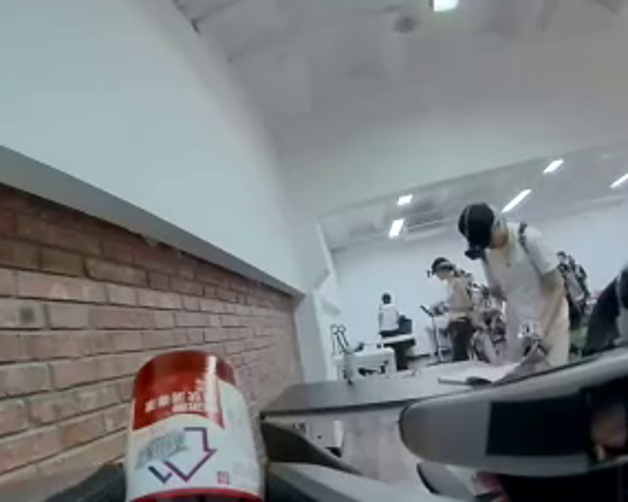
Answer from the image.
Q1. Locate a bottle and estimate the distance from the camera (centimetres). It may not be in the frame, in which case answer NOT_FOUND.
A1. 192,450, 8.6 centimetres

